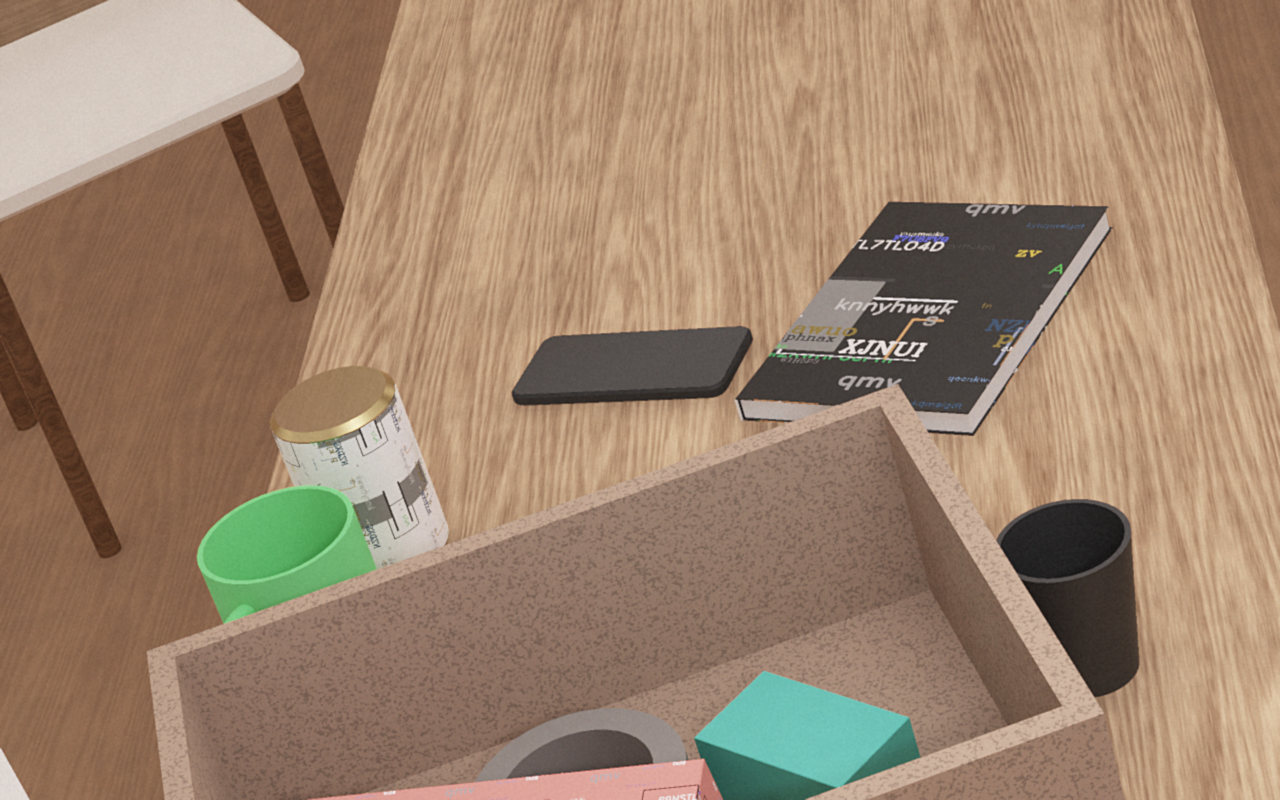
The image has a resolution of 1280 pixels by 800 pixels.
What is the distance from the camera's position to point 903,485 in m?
1.486

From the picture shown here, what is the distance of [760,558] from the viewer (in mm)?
1494

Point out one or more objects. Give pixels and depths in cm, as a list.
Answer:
- book (930, 311): 173.5 cm
- phone (633, 366): 179.0 cm

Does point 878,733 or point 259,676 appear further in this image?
point 259,676

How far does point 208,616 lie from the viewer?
3171 millimetres

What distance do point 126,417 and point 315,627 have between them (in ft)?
7.215

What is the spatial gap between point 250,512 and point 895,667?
371 mm

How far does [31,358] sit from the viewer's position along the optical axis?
10.497ft

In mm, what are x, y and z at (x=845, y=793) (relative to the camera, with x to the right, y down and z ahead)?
(86, 164, 1222)

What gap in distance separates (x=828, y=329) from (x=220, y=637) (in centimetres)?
46.7

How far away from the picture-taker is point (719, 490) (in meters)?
1.470

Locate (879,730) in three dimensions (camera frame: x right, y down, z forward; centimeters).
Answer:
(11.2, 15.5, 137.3)

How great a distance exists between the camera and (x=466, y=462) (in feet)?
5.789

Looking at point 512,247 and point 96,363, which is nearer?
point 512,247

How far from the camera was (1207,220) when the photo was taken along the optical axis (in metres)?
1.769

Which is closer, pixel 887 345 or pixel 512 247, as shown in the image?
pixel 887 345

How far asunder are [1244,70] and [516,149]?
1699 millimetres

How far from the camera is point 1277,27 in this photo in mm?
3649
